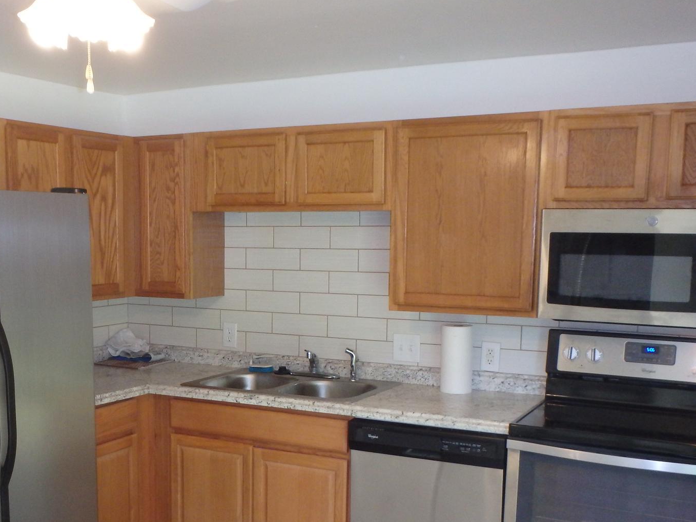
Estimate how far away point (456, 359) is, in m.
3.556
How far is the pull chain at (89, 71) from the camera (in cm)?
180.0
